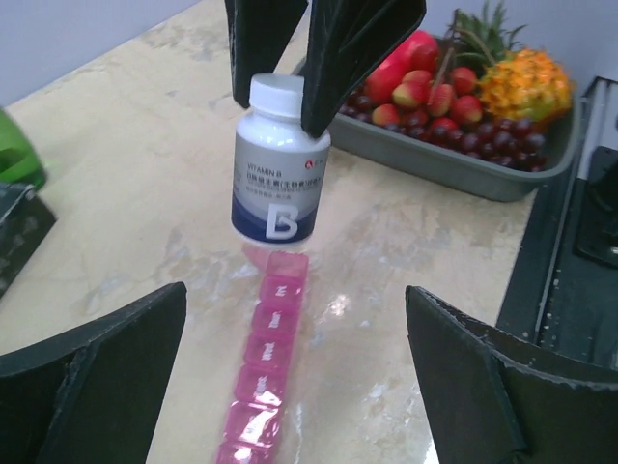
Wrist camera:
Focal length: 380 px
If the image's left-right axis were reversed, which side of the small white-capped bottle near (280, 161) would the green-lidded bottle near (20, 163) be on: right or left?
Right.
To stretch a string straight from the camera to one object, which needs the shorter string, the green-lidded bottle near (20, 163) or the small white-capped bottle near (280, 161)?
The small white-capped bottle.
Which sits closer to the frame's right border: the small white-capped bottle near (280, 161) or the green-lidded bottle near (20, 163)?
The small white-capped bottle.
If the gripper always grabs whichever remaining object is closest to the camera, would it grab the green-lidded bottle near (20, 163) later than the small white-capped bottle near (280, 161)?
Yes.
